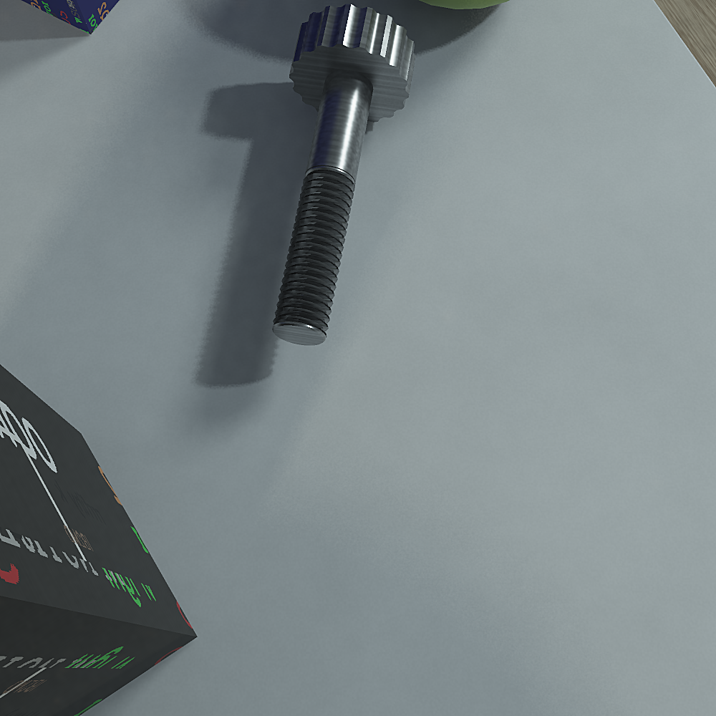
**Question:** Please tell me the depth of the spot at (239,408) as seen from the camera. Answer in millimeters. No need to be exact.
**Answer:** 257 millimeters.

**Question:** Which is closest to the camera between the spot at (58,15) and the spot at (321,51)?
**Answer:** The spot at (321,51).

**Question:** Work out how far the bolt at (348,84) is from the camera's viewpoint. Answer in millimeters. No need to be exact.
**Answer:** 264 millimeters.

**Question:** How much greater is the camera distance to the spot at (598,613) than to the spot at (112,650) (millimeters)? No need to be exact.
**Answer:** 59 millimeters.

